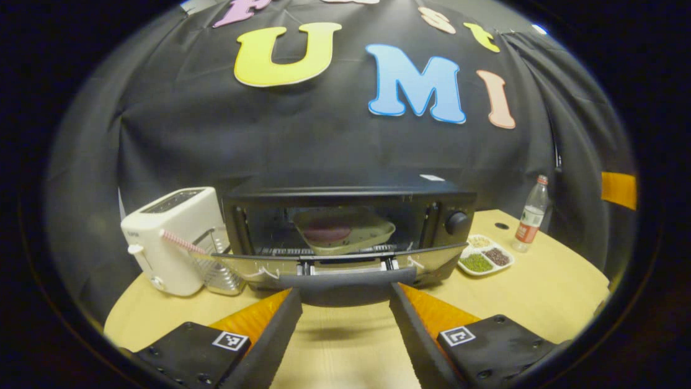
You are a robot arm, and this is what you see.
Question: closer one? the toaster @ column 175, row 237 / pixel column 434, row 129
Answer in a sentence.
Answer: The toaster @ column 175, row 237 is the nearer one.

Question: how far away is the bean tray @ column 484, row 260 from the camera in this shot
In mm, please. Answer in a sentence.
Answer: It's 349mm away.

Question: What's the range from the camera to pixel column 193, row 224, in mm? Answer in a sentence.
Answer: I'd say 280mm.

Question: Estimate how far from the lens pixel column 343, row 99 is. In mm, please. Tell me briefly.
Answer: 522mm, roughly.

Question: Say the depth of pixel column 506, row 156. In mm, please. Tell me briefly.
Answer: Estimated at 645mm.

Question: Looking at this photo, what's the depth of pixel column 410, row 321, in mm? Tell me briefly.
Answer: Depth: 86mm.

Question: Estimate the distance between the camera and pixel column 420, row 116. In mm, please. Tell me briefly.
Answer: 566mm from the camera.

